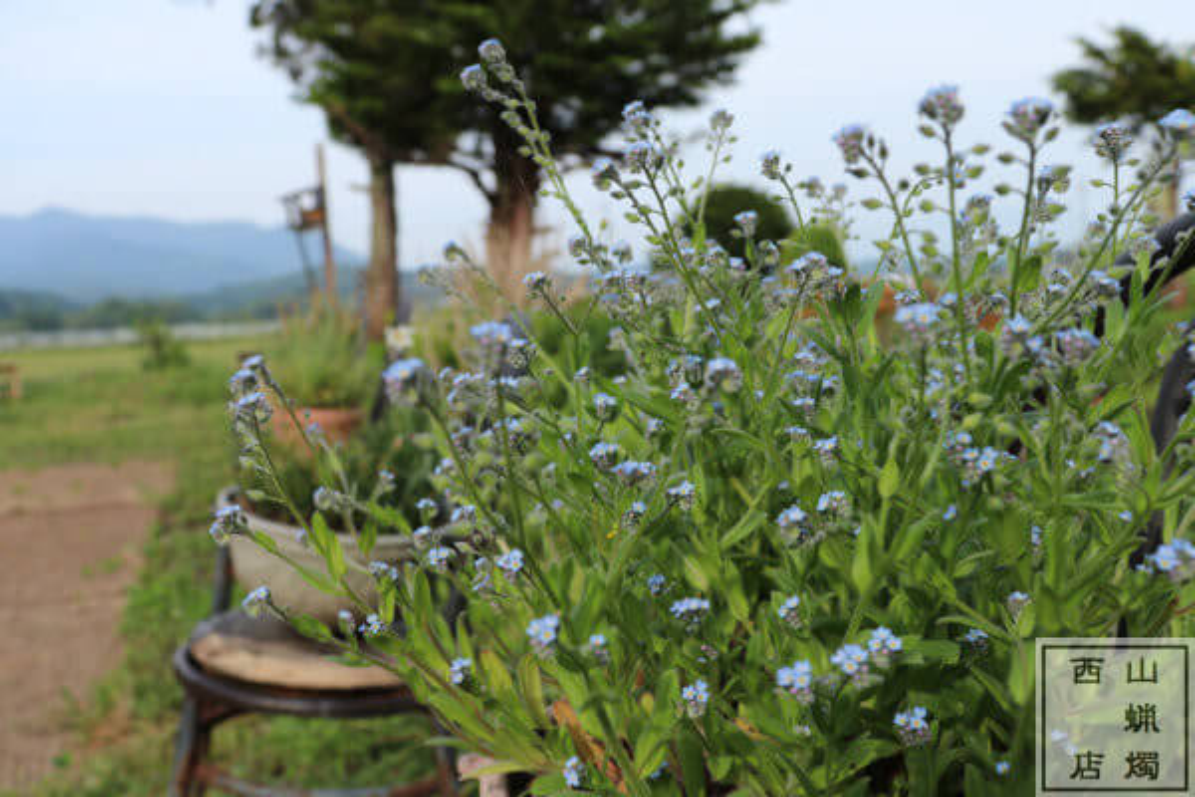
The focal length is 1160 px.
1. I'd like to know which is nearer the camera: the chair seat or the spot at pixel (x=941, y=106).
The spot at pixel (x=941, y=106).
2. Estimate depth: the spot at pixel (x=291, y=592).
~192 cm.
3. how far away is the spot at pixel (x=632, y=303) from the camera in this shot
~126 cm.
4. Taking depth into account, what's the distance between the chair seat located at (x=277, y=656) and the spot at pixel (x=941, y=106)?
~137 cm.
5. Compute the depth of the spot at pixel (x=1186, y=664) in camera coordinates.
~113 cm.
